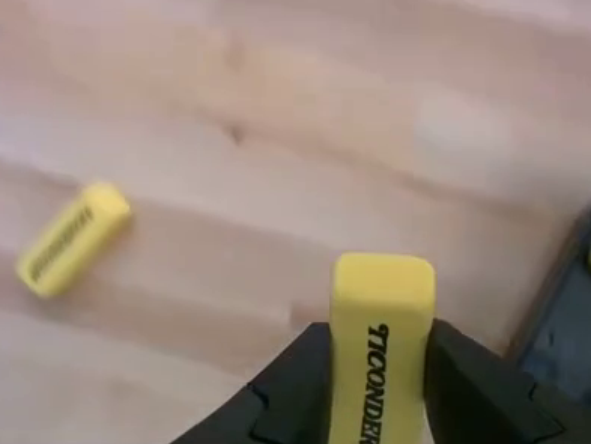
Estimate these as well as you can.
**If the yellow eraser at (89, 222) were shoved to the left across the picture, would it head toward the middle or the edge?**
the edge

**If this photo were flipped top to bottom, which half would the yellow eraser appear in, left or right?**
left

